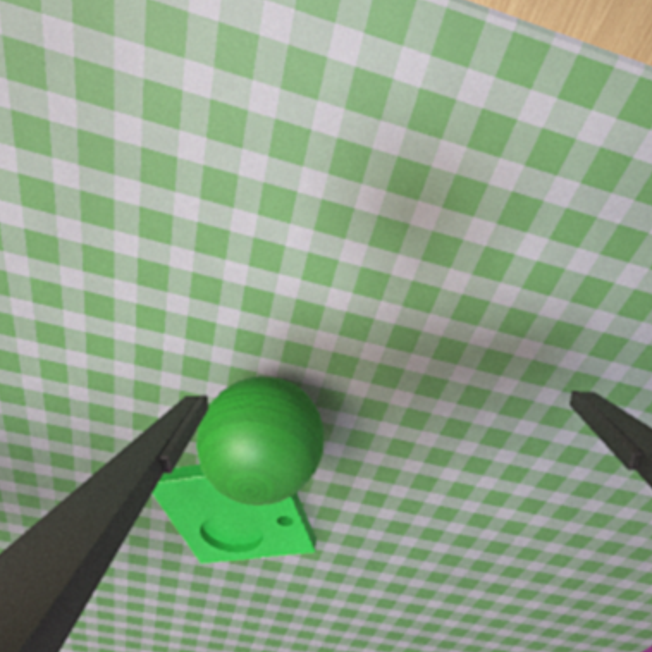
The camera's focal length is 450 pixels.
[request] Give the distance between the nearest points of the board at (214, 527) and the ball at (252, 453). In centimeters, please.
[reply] 2.0 cm
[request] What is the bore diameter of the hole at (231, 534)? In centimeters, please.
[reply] 4.6 cm
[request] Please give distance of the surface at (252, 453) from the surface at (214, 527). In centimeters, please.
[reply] 16.2 cm
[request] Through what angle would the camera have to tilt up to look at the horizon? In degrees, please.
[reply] 58°
